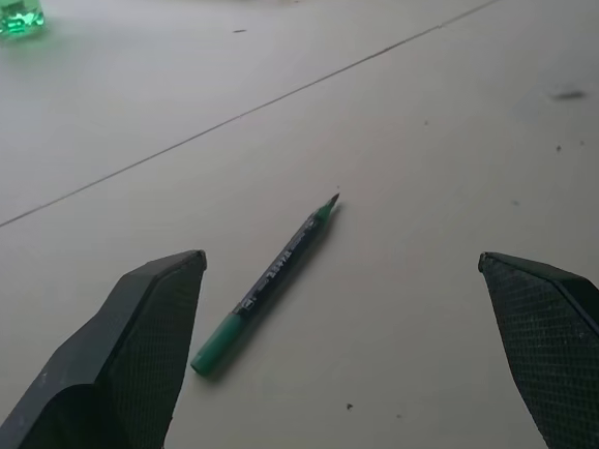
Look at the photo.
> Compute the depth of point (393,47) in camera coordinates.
0.379 m.
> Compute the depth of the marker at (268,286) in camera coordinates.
0.204 m.
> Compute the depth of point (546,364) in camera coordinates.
0.074 m.
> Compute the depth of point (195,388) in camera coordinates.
0.171 m.
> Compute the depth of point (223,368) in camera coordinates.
0.178 m.
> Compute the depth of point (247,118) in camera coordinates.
0.305 m.
